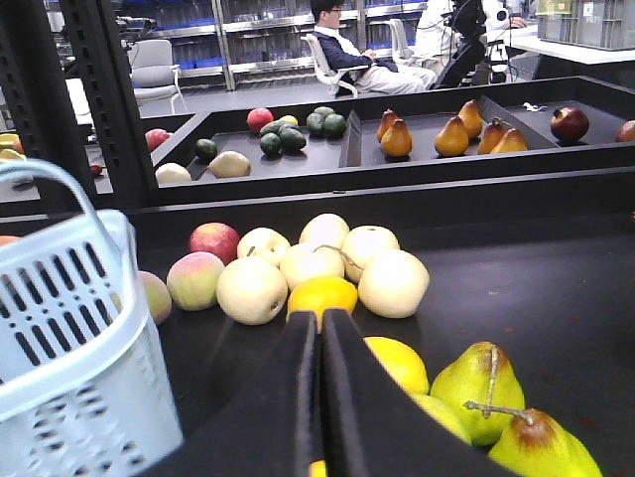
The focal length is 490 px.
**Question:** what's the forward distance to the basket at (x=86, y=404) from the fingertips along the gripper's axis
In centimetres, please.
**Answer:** 12.8

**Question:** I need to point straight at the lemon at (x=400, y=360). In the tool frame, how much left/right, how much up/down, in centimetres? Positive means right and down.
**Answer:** 7.8, 20.0

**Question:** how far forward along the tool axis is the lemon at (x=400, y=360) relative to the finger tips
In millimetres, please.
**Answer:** 263

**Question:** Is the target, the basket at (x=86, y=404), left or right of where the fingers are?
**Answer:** left

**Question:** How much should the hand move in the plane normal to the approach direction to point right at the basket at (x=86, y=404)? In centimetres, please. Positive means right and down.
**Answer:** -13.0, 12.8

